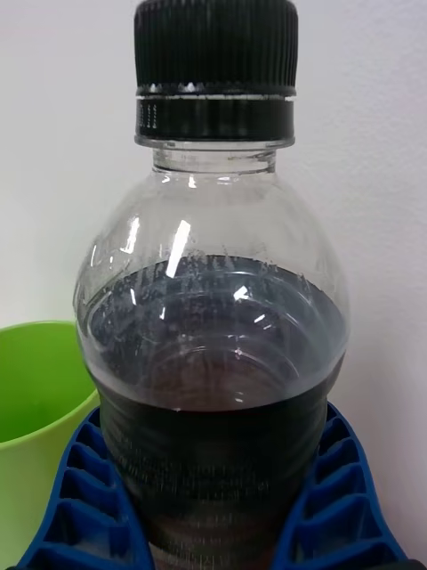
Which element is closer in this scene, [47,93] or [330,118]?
[330,118]

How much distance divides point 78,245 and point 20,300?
0.194m

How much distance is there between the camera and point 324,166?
20.1cm

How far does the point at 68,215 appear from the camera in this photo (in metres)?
0.331

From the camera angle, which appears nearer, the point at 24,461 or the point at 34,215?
the point at 24,461

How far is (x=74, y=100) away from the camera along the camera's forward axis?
0.266 metres

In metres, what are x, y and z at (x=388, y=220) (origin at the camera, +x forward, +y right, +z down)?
(0.192, 0.099, -0.037)

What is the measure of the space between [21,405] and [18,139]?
278mm

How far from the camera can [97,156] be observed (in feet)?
0.895

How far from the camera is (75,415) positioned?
260 mm

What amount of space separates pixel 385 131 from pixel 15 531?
384mm

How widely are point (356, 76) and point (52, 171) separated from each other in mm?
263

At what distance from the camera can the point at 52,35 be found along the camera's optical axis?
25.5 cm

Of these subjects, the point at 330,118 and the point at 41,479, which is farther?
the point at 41,479

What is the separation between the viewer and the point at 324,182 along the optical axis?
20.4 cm

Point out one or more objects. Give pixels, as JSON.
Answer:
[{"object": "bottle", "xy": [213, 356]}]

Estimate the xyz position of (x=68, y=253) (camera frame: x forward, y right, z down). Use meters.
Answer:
(0.357, -0.145, -0.035)

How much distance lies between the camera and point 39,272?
414mm
